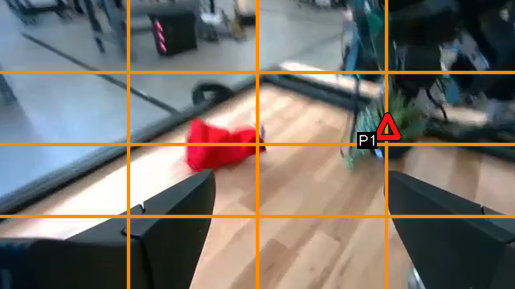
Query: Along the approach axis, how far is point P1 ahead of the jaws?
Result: 378 millimeters
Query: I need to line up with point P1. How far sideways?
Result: Right: 193 millimeters
